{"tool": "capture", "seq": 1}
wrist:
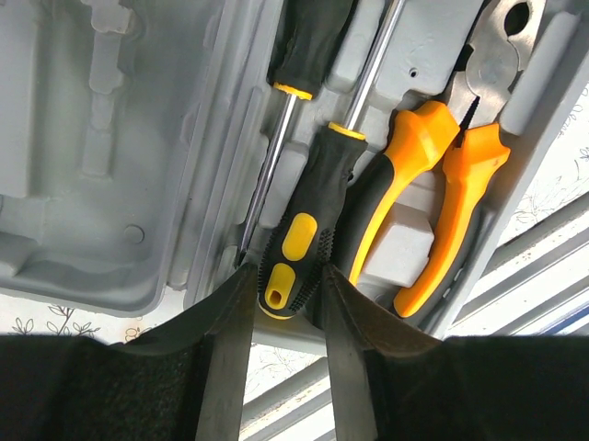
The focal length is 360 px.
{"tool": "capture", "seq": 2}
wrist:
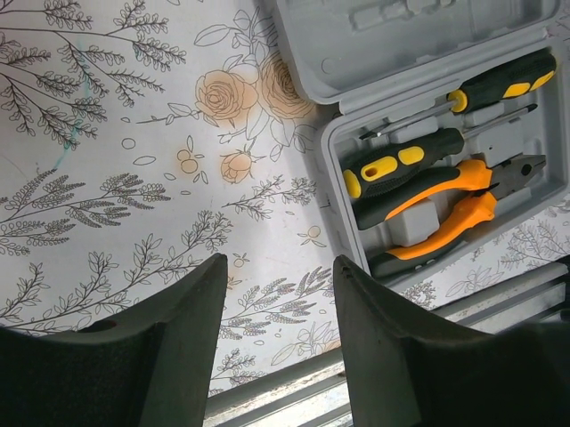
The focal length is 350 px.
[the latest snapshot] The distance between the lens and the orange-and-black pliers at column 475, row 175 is nine inches.
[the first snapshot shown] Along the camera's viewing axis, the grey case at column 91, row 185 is six inches out.
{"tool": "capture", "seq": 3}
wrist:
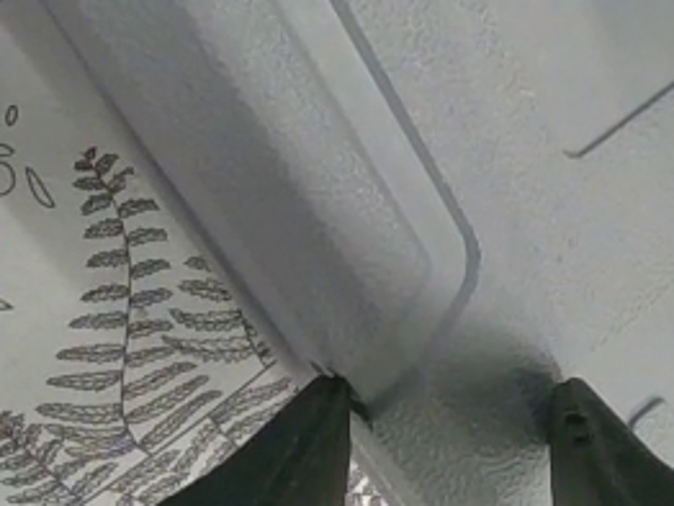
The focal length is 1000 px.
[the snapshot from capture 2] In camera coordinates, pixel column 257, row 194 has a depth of eight inches.
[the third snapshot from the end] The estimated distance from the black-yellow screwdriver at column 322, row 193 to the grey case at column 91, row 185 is four inches.
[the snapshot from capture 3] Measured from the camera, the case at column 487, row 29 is five inches away.
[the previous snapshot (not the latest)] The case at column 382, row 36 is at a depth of eight inches.
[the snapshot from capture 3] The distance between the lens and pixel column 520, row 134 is five inches.
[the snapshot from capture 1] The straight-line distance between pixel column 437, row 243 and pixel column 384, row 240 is one inch.
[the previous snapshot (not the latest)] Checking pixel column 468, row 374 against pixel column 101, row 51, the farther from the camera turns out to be pixel column 101, row 51.
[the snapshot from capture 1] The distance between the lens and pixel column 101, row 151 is five inches.
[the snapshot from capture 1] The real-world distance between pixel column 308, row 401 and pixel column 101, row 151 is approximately seven inches.
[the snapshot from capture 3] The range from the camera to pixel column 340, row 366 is five inches.
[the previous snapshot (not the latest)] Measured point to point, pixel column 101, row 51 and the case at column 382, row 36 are six inches apart.
